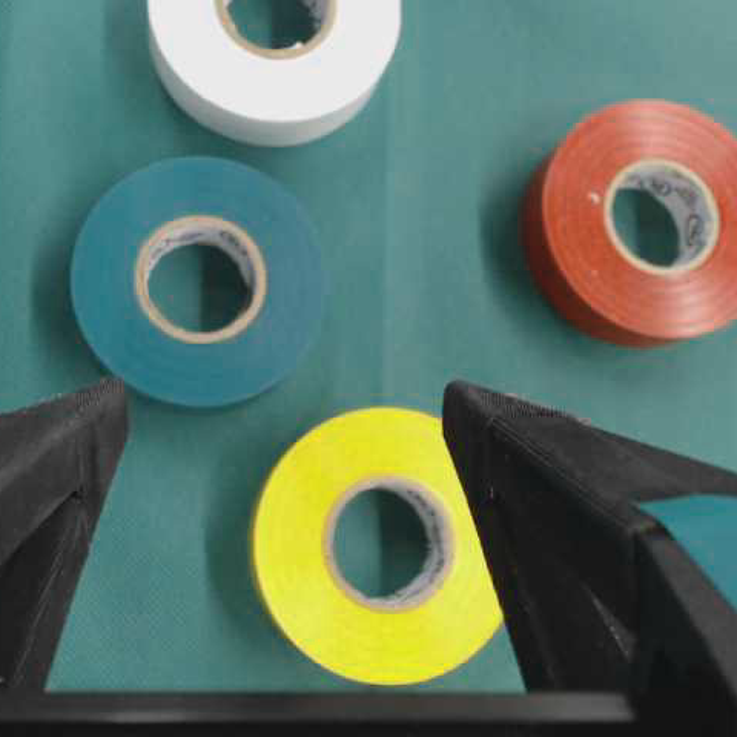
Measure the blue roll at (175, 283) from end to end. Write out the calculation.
Physical size ≈ 7.0 cm
Edges: (72, 283), (323, 283)
Apparent size = 323 − 72 = 251 px
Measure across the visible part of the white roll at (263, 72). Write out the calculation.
Physical size ≈ 6.6 cm
Edges: (158, 72), (383, 72)
Apparent size = 383 − 158 = 225 px
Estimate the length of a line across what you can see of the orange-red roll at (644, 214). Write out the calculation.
Physical size ≈ 7.6 cm
Edges: (644, 100), (644, 346)
Apparent size = 346 − 100 = 246 px
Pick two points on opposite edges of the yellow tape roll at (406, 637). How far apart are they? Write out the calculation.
Physical size ≈ 7.2 cm
Edges: (322, 424), (409, 683)
Apparent size = √((409 − 322)² + (683 − 424)²) = 273 px
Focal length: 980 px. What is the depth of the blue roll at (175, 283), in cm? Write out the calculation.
Depth = focal length × physical size ÷ apparent size = 980 × 7.0 ÷ 251 = 27.3 cm
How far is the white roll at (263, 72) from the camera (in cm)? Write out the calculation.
Depth = focal length × physical size ÷ apparent size = 980 × 6.6 ÷ 225 = 28.7 cm
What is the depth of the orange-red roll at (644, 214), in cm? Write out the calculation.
Depth = focal length × physical size ÷ apparent size = 980 × 7.6 ÷ 246 = 30.3 cm
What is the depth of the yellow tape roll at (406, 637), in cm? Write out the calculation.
Depth = focal length × physical size ÷ apparent size = 980 × 7.2 ÷ 273 = 25.8 cm
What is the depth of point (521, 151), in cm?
31.2
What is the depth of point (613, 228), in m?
0.310
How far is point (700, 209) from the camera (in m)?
0.298
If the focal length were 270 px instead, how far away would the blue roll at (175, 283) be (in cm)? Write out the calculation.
Depth = focal length × physical size ÷ apparent size = 270 × 7.0 ÷ 251 = 7.5 cm
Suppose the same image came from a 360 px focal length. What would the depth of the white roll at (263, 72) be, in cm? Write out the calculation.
Depth = focal length × physical size ÷ apparent size = 360 × 6.6 ÷ 225 = 10.6 cm
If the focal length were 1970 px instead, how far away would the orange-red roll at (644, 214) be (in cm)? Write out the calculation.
Depth = focal length × physical size ÷ apparent size = 1970 × 7.6 ÷ 246 = 60.9 cm
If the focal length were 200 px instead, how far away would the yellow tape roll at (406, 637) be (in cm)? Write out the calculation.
Depth = focal length × physical size ÷ apparent size = 200 × 7.2 ÷ 273 = 5.3 cm
